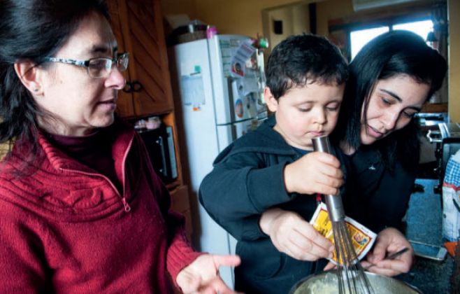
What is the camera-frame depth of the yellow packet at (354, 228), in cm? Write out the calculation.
Edge pixels: (310, 219), (367, 254)
Physical size across the view ≈ 13.4 cm
Size in pixels = sqrt((367 - 310)^2 + (254 - 219)^2) = 67 px
Focal length ≈ 320 px
Distance from the camera = focal length * physical size / size in pixels = 320 * 13.4 / 67 = 64.0 cm
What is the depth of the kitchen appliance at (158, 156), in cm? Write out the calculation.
Edge pixels: (145, 128), (170, 182)
Physical size across the view ≈ 38.7 cm
Size in pixels = sqrt((170 - 145)^2 + (182 - 128)^2) = 60 px
Distance from the camera = focal length * physical size / size in pixels = 320 * 38.7 / 60 = 206.4 cm
